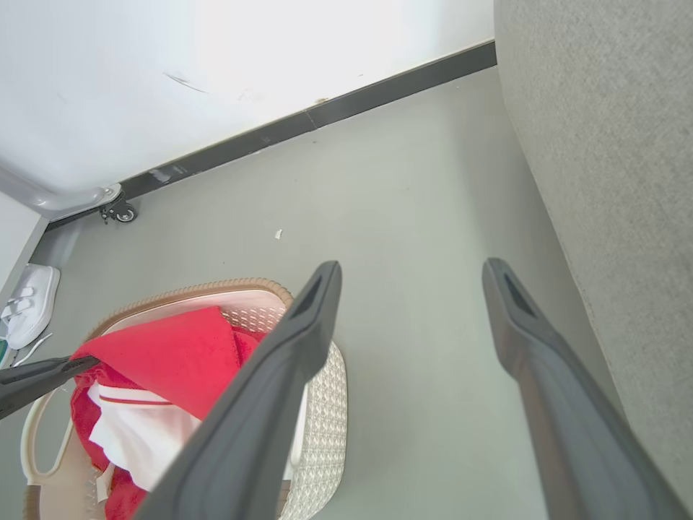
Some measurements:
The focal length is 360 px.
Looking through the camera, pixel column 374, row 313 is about 45.4 centimetres away.
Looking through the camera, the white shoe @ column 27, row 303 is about 72.7 centimetres away.
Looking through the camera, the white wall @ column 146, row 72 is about 59.2 centimetres away.
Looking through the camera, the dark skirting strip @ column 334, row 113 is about 65.9 centimetres away.
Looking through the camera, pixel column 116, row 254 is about 75.6 centimetres away.
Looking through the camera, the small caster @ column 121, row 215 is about 77.5 centimetres away.
